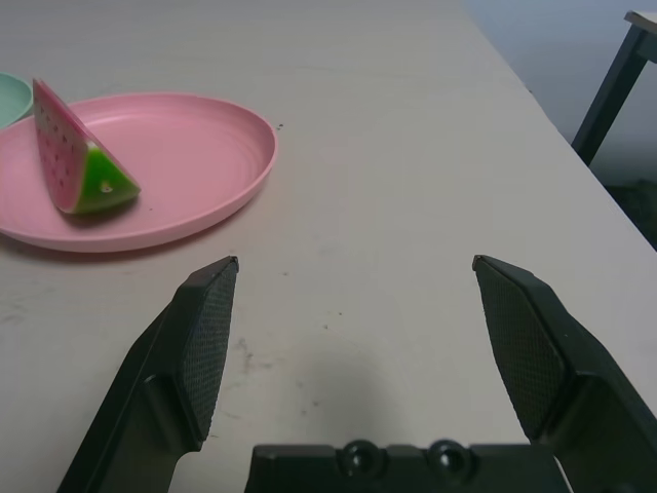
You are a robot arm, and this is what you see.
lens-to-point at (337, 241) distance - 0.26 m
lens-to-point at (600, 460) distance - 0.07 m
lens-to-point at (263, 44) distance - 0.52 m
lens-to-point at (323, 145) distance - 0.35 m
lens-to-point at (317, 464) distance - 0.06 m
